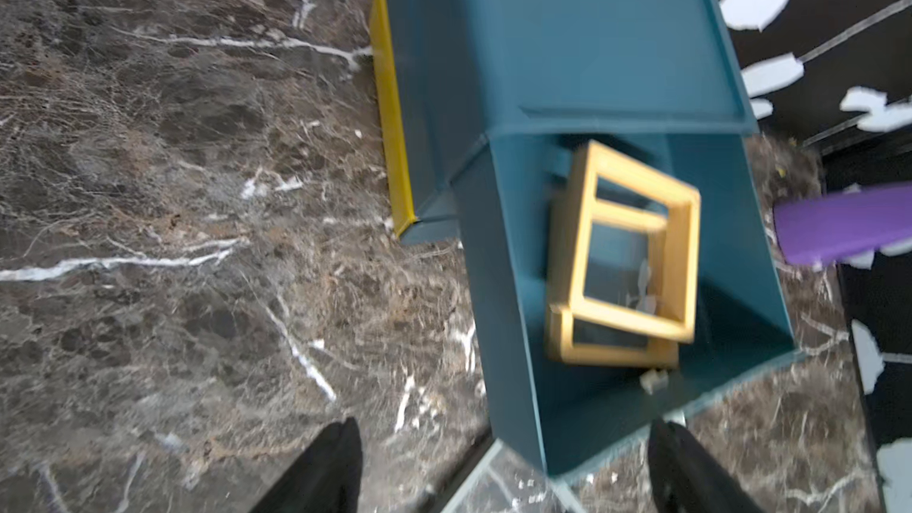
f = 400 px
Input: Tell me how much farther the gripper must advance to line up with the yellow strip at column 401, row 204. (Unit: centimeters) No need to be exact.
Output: 22 cm.
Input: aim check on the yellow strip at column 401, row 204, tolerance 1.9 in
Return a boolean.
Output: False
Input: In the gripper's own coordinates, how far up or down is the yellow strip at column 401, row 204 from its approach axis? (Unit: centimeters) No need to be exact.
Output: Down 5 cm.
